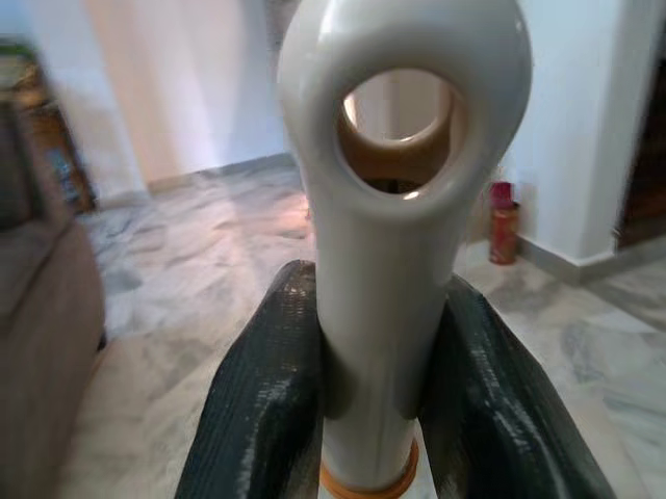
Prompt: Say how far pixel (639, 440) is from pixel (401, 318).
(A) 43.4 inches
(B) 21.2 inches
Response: A

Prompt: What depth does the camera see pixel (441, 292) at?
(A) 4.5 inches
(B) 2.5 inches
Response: B

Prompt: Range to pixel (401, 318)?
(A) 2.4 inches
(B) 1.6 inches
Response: A

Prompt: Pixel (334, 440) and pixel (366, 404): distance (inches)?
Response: 0.6 inches

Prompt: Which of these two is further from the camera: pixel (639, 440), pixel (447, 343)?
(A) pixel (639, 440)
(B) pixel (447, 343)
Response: A

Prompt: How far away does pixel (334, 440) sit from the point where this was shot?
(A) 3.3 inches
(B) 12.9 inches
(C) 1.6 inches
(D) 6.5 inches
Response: A

